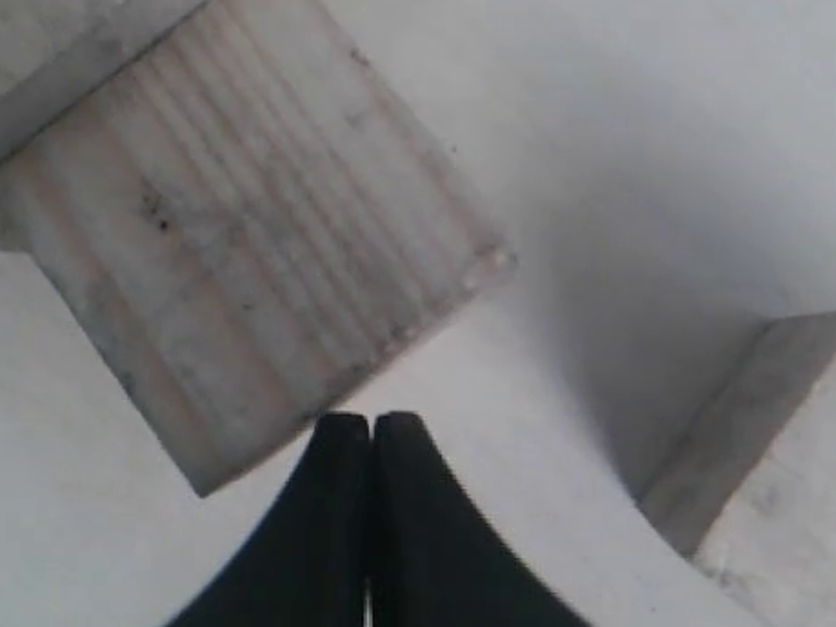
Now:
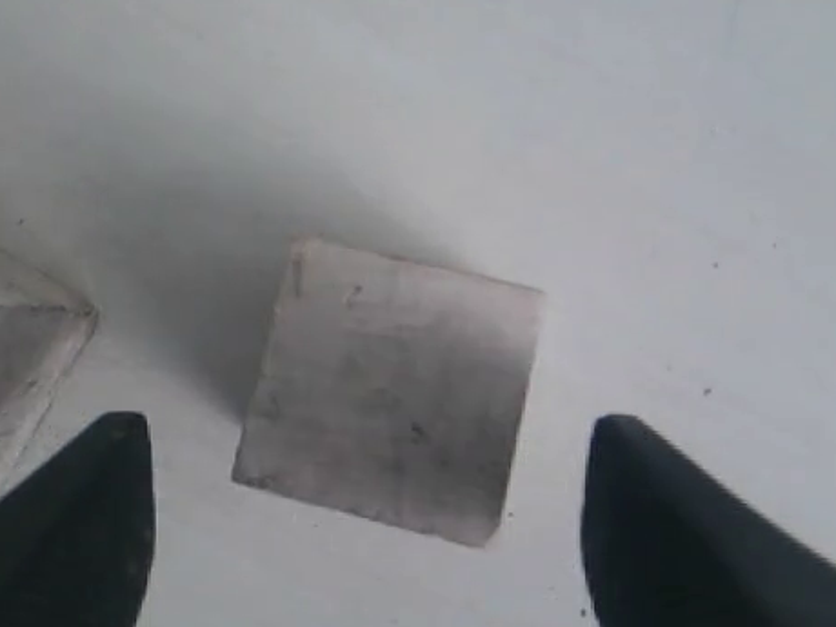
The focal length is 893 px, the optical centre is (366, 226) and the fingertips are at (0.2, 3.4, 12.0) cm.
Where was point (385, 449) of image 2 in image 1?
out of view
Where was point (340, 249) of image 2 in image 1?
out of view
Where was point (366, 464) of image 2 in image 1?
out of view
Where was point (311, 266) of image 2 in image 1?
out of view
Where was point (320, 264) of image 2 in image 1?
out of view
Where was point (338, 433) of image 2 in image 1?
out of view
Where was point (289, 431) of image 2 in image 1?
[780, 536]
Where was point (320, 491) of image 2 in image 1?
[792, 623]
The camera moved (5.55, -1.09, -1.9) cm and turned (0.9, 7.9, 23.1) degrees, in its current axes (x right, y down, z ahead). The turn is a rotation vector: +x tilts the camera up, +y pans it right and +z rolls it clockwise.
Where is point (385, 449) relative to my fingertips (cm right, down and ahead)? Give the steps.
Match in image 1: out of view, so can't triangulate
Estimated depth ≈ 13.0 cm
Right of the camera = (x - centre x) · depth / focal length = (385 - 366) · 13.0 / 893 = 0.3 cm
Down from the camera = (y - centre y) · depth / focal length = (449 - 226) · 13.0 / 893 = 3.2 cm
Offset = (right, down, depth) - fingertips = (0.3, 3.2, 13.0) - (0.2, 3.4, 12.0) = (0.1, -0.2, 1.0) cm
Is that point where the fingertips would close? maybe
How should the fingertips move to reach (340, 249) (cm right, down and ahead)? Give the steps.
Match in image 1: out of view, so can't triangulate
Estimated depth ≈ 13.4 cm
Right of the camera = (x - centre x) · depth / focal length = (340 - 366) · 13.4 / 893 = -0.4 cm
Down from the camera = (y - centre y) · depth / focal length = (249 - 226) · 13.4 / 893 = 0.3 cm
Offset = (right, down, depth) - fingertips = (-0.4, 0.3, 13.4) - (0.2, 3.4, 12.0) = (-0.6, -3.1, 1.4) cm
Is that point where the fingertips would close? no
